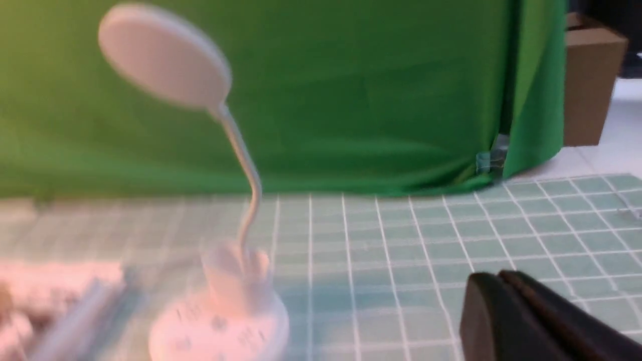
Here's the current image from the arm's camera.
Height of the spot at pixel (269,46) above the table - 0.21 m
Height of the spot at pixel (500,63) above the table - 0.18 m
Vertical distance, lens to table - 0.38 m
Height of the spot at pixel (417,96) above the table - 0.14 m
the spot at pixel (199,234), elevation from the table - 0.00 m
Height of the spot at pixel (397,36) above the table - 0.22 m
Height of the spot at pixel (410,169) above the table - 0.03 m
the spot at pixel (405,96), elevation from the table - 0.14 m
